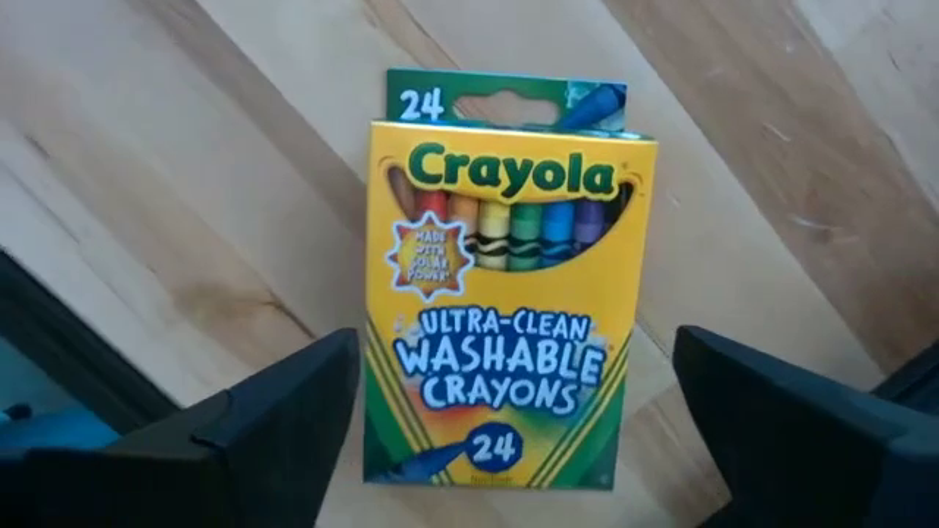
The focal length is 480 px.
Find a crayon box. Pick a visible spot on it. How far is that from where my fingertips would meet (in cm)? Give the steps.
Where the fingertips would meet: pixel (523, 347), depth ≈ 10.9 cm
Crayon box: pixel (506, 279), depth ≈ 11.9 cm
Forward = object depth - fingertip depth = 11.9 - 10.9 = 1.0 cm
Right of the fingertips ≈ -0.3 cm
Down from the fingertips ≈ -1.5 cm
Straight-line distance = √(forward² + right² + down²) = √(1.0² + (-0.3)² + (-1.5)²) = 1.8 cm
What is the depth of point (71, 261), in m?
0.146
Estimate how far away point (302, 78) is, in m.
0.139
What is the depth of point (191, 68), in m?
0.137
